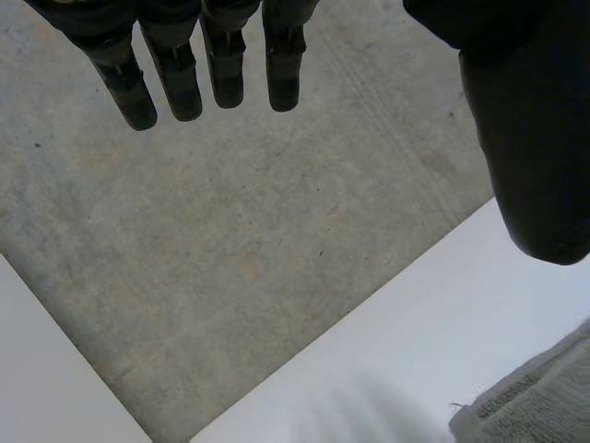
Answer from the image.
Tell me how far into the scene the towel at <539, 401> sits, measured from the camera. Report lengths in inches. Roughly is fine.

8in.

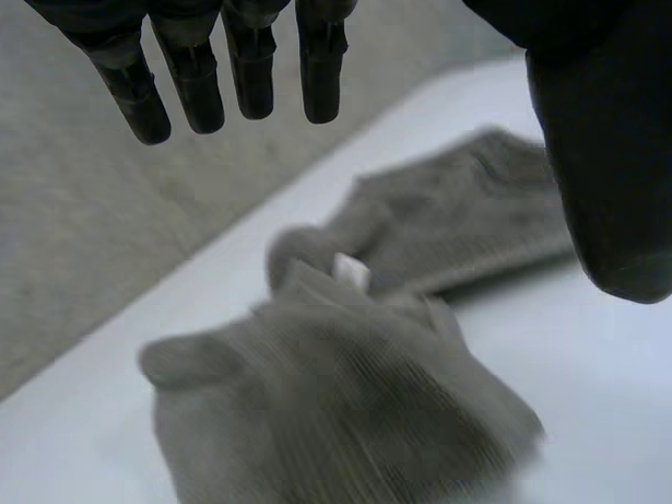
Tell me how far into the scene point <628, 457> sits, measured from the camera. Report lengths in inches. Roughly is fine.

7in.

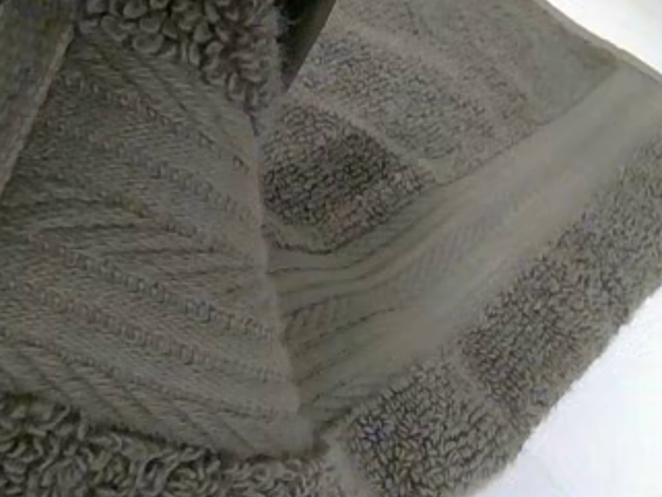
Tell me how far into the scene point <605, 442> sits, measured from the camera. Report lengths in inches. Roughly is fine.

9in.

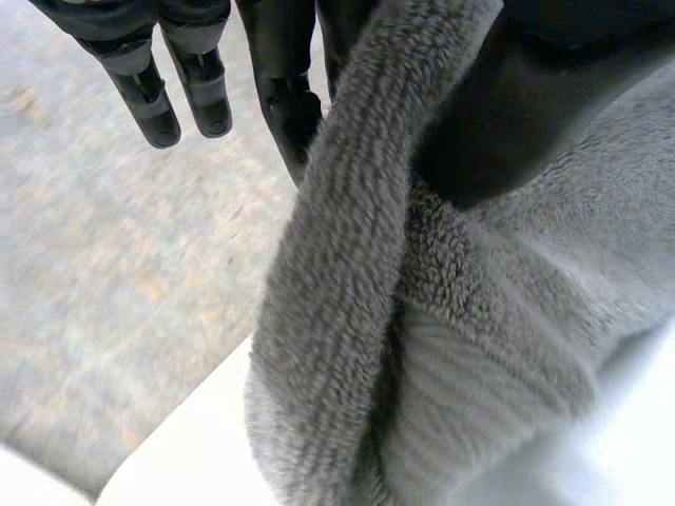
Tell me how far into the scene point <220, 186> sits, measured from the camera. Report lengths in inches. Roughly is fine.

23in.

